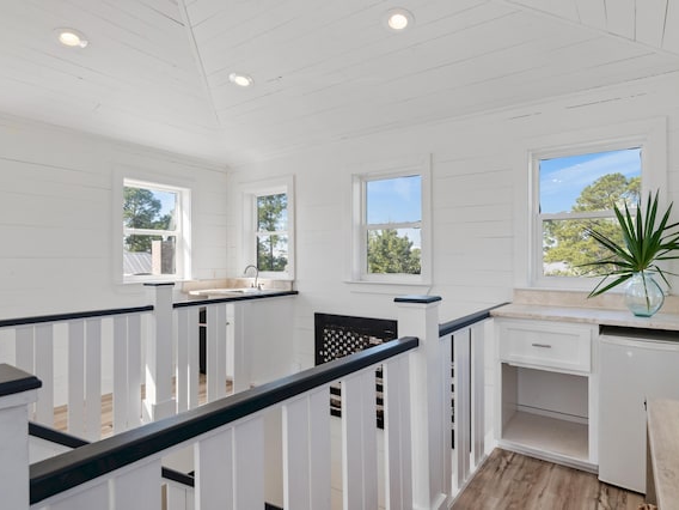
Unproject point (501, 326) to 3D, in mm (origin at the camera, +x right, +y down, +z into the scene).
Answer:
(1025, 450, 2500)

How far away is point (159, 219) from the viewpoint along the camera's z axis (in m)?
4.44

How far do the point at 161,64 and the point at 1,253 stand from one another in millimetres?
1967

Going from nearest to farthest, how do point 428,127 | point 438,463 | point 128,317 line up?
point 438,463 < point 128,317 < point 428,127

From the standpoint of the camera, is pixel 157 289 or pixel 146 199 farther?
pixel 146 199

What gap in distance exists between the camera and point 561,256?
9.49 feet

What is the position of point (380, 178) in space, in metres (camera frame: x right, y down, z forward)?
(0.40, -0.73, 3.85)

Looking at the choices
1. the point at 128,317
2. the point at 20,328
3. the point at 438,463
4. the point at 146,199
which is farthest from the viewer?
the point at 146,199

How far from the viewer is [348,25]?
249 cm

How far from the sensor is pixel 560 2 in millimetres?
2048

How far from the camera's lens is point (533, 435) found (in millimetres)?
2537

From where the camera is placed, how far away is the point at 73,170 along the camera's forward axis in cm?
366

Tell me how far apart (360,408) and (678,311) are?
2.25 meters

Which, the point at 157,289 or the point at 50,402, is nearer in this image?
the point at 50,402

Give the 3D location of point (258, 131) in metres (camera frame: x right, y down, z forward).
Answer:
(-0.80, -1.23, 3.99)

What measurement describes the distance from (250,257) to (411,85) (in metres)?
2.83

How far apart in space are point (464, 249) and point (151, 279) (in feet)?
10.5

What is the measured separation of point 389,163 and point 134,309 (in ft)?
7.79

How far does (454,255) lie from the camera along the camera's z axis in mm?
3264

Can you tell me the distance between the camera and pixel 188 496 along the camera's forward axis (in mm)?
1925

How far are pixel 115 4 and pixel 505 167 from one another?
2.79 m

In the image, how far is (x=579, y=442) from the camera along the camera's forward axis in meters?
2.43

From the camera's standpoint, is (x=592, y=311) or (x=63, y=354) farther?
(x=63, y=354)
